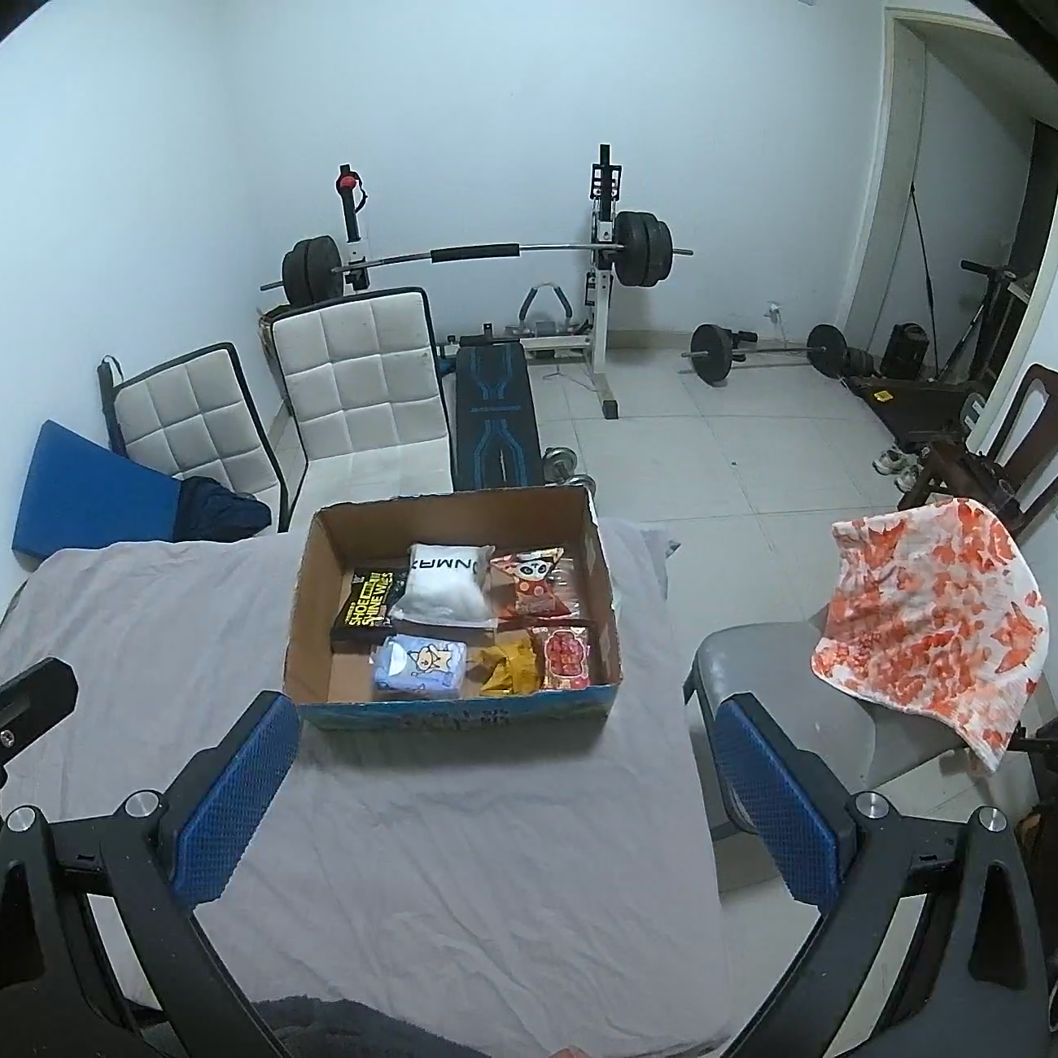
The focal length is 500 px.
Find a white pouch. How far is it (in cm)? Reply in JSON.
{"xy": [445, 586], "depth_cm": 58.4}
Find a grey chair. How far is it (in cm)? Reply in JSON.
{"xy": [771, 675], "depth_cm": 88.7}
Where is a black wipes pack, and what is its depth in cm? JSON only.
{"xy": [369, 606], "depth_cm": 60.0}
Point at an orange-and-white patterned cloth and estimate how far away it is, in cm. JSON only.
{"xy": [933, 626], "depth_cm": 65.6}
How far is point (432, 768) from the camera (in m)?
0.515
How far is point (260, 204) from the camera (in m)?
1.579
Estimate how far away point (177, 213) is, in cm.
108.9
